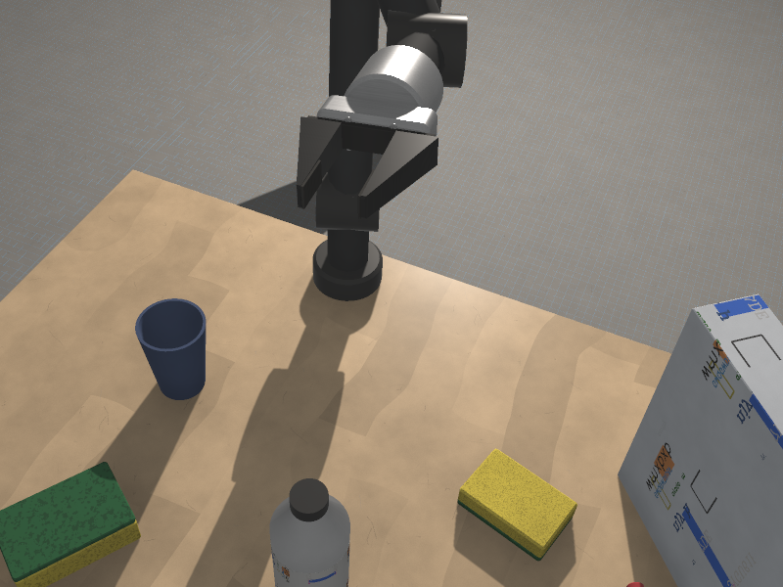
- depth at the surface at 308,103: 2.5 metres.
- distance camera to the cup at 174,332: 0.9 metres.
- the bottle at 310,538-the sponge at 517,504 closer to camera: The bottle.
